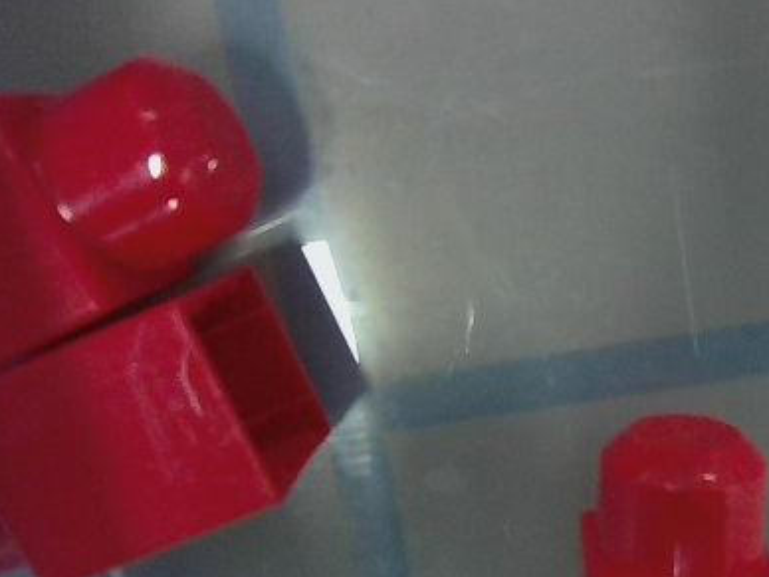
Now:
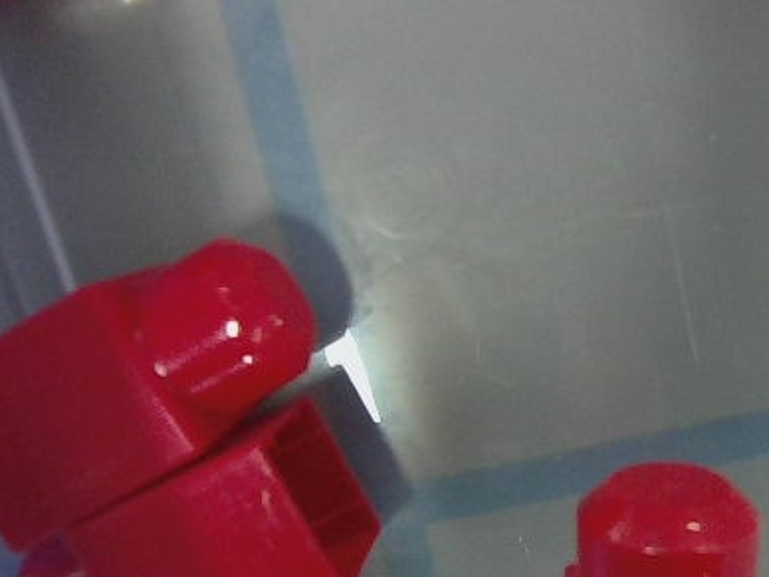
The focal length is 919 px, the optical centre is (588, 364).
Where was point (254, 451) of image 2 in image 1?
[173, 319]
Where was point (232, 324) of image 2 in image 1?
[156, 159]
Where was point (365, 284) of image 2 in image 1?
[326, 136]
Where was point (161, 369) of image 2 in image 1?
[64, 209]
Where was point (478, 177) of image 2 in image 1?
[464, 19]
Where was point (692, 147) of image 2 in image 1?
[717, 3]
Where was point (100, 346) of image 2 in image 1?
out of view
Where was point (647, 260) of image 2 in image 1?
[655, 135]
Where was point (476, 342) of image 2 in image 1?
[451, 219]
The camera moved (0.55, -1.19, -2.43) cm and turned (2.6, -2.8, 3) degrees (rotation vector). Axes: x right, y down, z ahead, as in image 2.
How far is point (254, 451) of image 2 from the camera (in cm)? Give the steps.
In image 1: (173, 319)
Lens distortion: small
With the camera's turn undone = (173, 319) rotated by (-2.6, 2.8, -3) degrees = (226, 381)
Disparity in y = 381 − 451 = -70 px
Pixels from centre = 381 − 364 = 17 px
Depth = (focal length × move down − pixels from centre × move ahead) ÷ disparity = (919 × (-1.19) − 17 × (-2.43)) ÷ (-70) = (-1093.61 − (-41.31)) ÷ (-70) = -1052.3 ÷ (-70) = 15.0 cm
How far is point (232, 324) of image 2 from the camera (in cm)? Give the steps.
In image 1: (156, 159)
Lens distortion: small
With the camera's turn undone = (156, 159) rotated by (-2.6, 2.8, -3) degrees = (204, 227)
Disparity in y = 227 − 324 = -97 px
Pixels from centre = 227 − 364 = -137 px
Depth = (focal length × move down − pixels from centre × move ahead) ÷ disparity = (919 × (-1.19) − (-137) × (-2.43)) ÷ (-97) = (-1093.61 − 332.91) ÷ (-97) = -1426.52 ÷ (-97) = 14.7 cm
